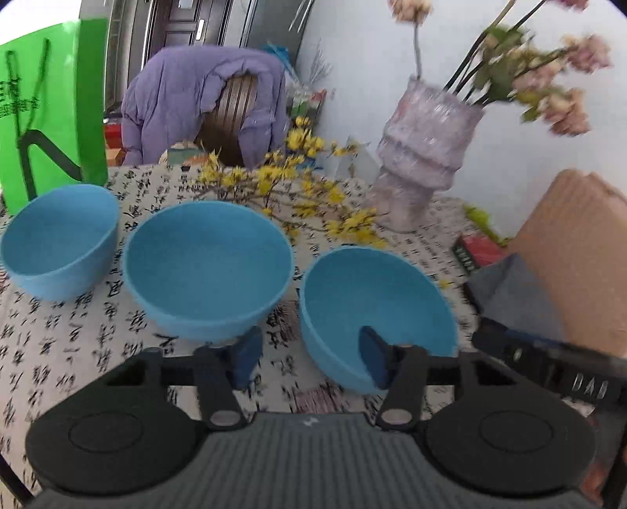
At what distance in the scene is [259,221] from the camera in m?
0.29

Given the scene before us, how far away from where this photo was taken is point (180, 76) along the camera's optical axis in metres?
0.76

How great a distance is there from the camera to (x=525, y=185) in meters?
0.56

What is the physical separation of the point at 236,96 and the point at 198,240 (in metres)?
0.78

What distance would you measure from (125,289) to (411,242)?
1.388ft

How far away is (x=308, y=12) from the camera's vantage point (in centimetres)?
204.3

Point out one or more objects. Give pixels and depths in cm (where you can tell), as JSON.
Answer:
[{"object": "pink case", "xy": [576, 255]}, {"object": "purple vase", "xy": [423, 157], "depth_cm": 38.4}, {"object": "green bag", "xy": [47, 118]}, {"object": "yellow flower branch", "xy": [298, 184]}]

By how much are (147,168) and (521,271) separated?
0.64 m

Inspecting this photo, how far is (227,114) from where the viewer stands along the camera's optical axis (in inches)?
34.44

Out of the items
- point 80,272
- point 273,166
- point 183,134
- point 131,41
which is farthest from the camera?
point 131,41

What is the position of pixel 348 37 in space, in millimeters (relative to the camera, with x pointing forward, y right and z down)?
(1418, 229, -1386)

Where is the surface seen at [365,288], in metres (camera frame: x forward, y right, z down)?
(0.311, 0.057, 0.030)

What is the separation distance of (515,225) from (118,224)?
78.0 centimetres

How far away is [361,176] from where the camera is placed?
4.311ft

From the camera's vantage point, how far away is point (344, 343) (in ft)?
0.94

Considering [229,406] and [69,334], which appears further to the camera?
[69,334]

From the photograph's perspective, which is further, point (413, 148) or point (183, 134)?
point (183, 134)

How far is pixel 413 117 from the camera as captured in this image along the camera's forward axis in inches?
14.48
